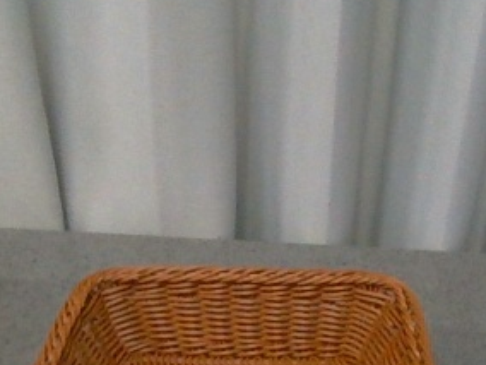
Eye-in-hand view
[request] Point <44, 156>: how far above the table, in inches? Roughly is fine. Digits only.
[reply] 3
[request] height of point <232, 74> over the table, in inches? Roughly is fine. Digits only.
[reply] 7
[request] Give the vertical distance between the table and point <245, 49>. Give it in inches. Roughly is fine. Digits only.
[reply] 7
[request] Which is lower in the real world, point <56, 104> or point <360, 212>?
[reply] point <360, 212>
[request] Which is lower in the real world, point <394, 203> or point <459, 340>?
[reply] point <459, 340>
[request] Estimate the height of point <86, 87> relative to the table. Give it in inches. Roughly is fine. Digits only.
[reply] 6
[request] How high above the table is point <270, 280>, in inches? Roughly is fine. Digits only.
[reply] 3
